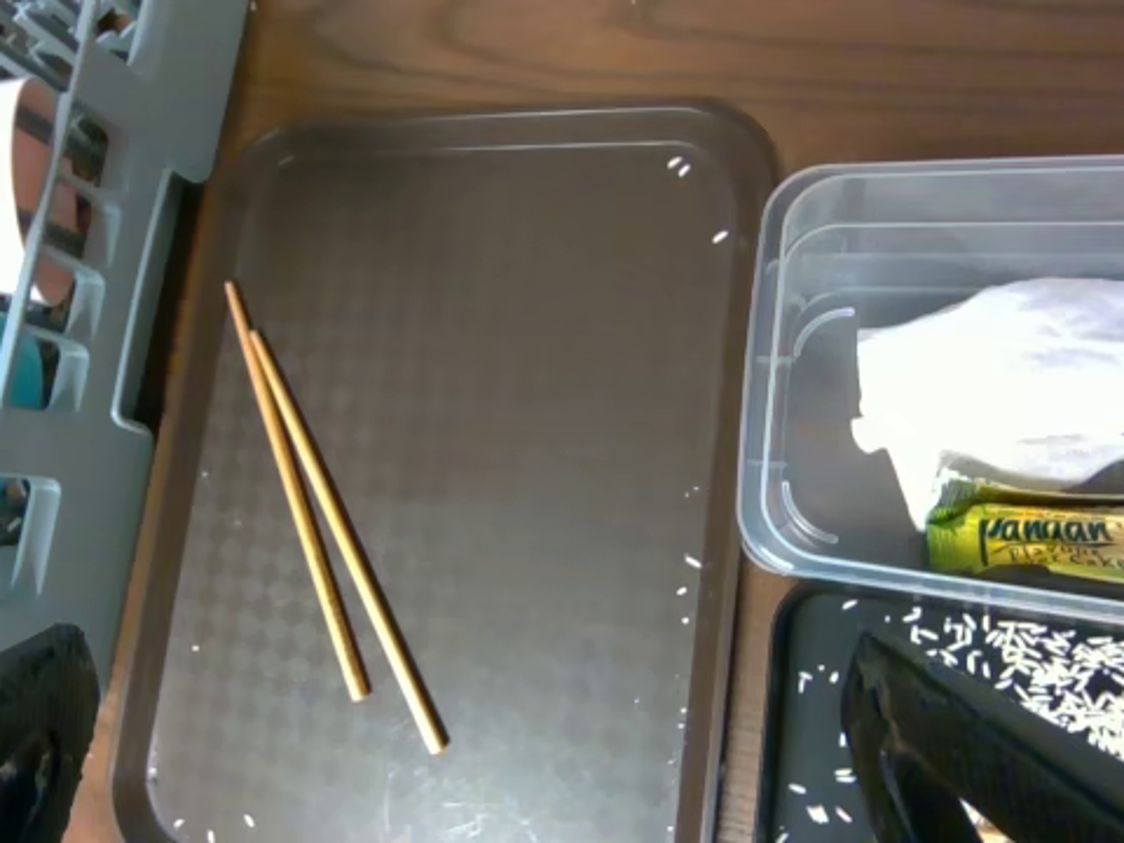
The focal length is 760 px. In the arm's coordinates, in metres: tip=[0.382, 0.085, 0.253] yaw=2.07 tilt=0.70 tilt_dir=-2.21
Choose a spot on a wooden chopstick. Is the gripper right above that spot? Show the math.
Wooden chopstick: pixel (333, 610)
Where the gripper would land: (655, 607)
Gap right in the picture ≈ -0.157 m
Gap up in the picture ≈ -0.004 m
Picture right, in the arm's axes = (cos(yaw), sin(yaw)) = (cos(2.07), sin(2.07)) = (-0.479, 0.878)
Picture up, in the arm's axes = (-sin(yaw), cos(yaw)) = (-0.878, -0.479)
Move = gap right × picture right + gap up × picture up = -0.157 × (-0.479, 0.878) + (-0.004) × (-0.878, -0.479) = (0.079, -0.136) m
Goal = tip + move = (0.382, 0.085) + (0.079, -0.136) = (0.461, -0.051) m
Length of the move = √(0.079² + (-0.136)²) = 0.157 m
Lined up (within 0.02 m)? 0.157 ≥ 0.02, so no
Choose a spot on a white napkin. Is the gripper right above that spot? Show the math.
White napkin: pixel (1045, 382)
Where the gripper would land: (655, 607)
Gap right in the picture ≈ 0.145 m
Gap up in the picture ≈ 0.084 m
Picture right, in the arm's axes = (cos(yaw), sin(yaw)) = (cos(2.07), sin(2.07)) = (-0.479, 0.878)
Picture up, in the arm's axes = (-sin(yaw), cos(yaw)) = (-0.878, -0.479)
Move = gap right × picture right + gap up × picture up = 0.145 × (-0.479, 0.878) + 0.084 × (-0.878, -0.479) = (-0.143, 0.087) m
Goal = tip + move = (0.382, 0.085) + (-0.143, 0.087) = (0.239, 0.172) m
Length of the move = √((-0.143)² + 0.087²) = 0.167 m
Lined up (within 0.02 m)? 0.167 ≥ 0.02, so no
